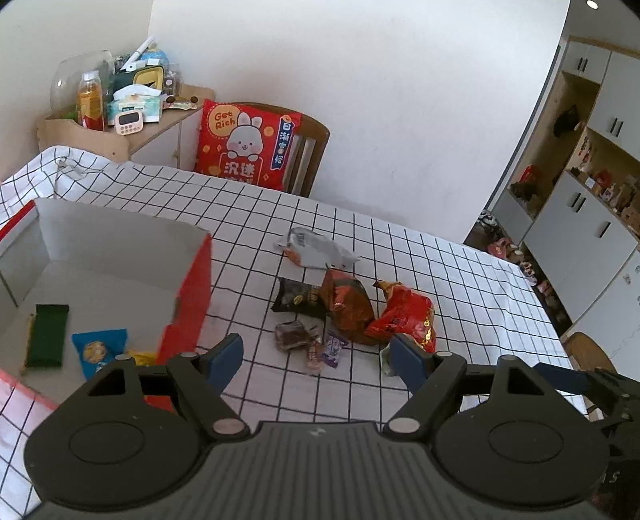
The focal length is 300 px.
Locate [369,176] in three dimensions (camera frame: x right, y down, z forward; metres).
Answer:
(0.220, -0.385, 1.222)

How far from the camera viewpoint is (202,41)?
84.4 centimetres

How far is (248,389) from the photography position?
0.297 m

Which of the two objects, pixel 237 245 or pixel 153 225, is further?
pixel 237 245

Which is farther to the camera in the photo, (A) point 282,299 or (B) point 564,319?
(B) point 564,319

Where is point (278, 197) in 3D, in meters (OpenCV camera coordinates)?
(-0.078, -0.141, 0.590)

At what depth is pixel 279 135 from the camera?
3.288 feet

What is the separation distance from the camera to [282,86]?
986 mm

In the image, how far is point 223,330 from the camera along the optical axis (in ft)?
1.123

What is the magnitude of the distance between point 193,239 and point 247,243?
6.42 inches

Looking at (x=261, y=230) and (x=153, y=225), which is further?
(x=261, y=230)

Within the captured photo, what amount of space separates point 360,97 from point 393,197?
1.545ft

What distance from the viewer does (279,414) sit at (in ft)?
0.936

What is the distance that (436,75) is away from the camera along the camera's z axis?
0.916 metres

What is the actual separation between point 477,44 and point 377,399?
125.5 centimetres

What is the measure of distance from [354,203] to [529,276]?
1.841 metres

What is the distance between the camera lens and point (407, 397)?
334mm

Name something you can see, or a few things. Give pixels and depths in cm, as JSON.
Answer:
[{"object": "cluttered side shelf", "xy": [120, 104], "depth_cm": 60.3}, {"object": "red bag", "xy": [404, 315], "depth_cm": 36.1}, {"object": "checked tablecloth", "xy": [460, 280], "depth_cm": 54.4}, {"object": "black bag", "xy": [298, 297], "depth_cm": 37.4}, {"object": "dark orange foil bag", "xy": [347, 305], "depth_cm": 33.8}, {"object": "blue packet", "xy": [97, 350], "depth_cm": 23.3}]
